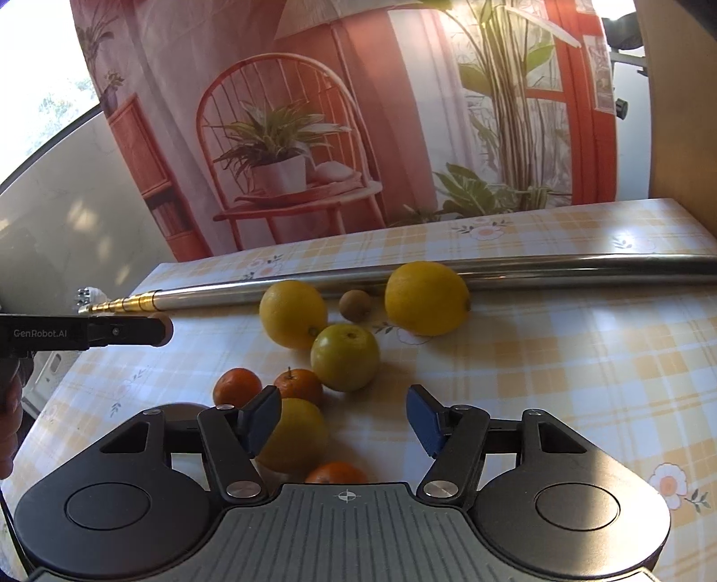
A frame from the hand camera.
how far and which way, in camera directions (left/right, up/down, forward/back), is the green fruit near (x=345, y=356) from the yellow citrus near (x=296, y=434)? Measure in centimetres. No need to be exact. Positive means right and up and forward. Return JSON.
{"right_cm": 3, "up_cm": 4, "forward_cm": 4}
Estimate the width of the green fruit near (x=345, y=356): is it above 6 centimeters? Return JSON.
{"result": false}
